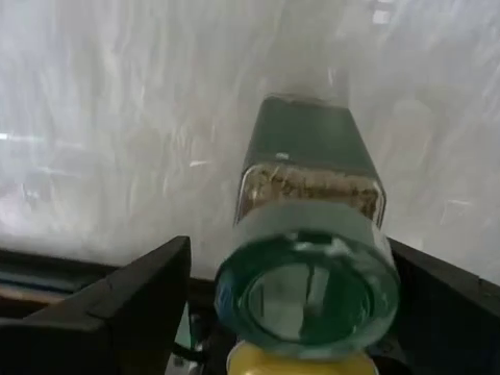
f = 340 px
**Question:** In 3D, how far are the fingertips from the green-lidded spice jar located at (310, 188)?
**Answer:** 2.5 centimeters.

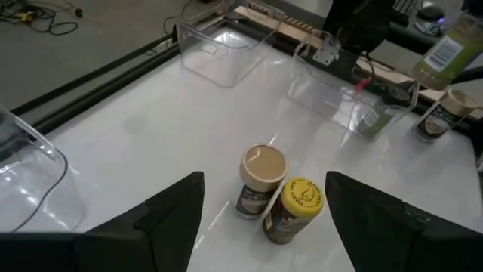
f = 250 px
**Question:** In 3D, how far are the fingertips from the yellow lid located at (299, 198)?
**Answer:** 18.3 centimeters.

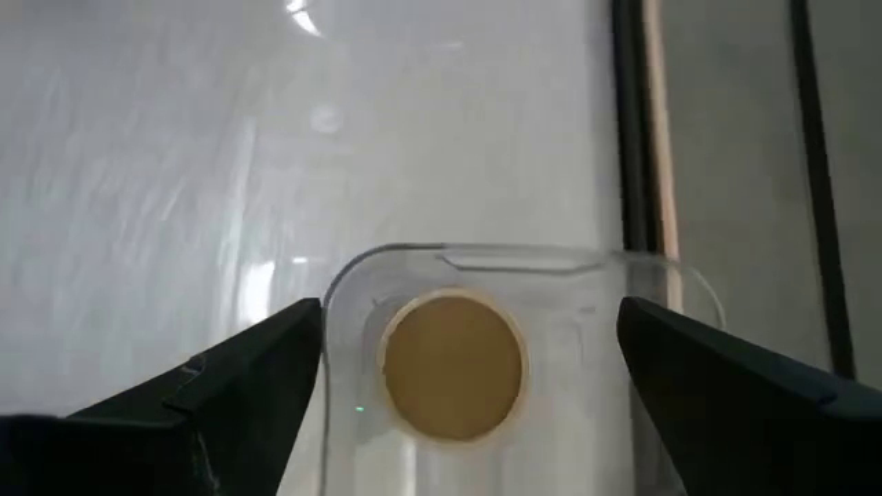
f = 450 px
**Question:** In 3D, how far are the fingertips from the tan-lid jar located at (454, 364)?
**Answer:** 6.4 centimeters.

